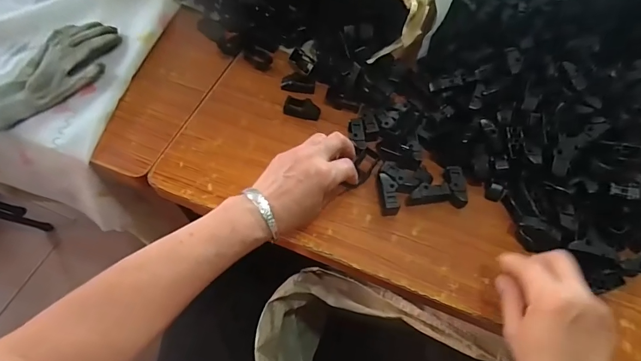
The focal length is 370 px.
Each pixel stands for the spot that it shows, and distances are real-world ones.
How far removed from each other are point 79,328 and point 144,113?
12.70 inches

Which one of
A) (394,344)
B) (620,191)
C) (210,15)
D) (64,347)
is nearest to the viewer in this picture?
(64,347)

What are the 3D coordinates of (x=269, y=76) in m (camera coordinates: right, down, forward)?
(-0.076, -0.155, 0.547)

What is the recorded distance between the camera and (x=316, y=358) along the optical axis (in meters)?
0.81

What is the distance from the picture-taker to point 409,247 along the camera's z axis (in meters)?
0.42

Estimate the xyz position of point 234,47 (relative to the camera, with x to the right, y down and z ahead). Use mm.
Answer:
(-134, -208, 573)

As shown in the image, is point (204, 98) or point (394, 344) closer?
point (204, 98)

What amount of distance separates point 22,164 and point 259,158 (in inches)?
13.50

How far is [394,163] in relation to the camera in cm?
46.3

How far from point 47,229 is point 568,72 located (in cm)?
124.6

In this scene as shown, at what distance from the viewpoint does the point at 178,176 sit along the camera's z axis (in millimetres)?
465

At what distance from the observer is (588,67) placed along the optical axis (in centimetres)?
47.4

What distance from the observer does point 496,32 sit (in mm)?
507

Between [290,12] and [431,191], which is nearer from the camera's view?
[431,191]

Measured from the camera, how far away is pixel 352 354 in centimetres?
81.3

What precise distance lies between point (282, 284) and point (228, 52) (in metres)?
0.36

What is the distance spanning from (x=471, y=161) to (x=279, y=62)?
31.2 cm

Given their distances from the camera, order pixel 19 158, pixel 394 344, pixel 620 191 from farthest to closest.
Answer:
1. pixel 394 344
2. pixel 19 158
3. pixel 620 191

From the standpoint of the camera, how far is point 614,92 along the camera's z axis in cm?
46.3

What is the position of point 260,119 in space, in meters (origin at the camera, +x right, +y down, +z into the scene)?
(-0.084, -0.085, 0.512)

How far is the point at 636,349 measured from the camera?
14.64 inches

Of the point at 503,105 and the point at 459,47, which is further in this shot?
the point at 459,47

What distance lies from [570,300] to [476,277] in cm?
12.5
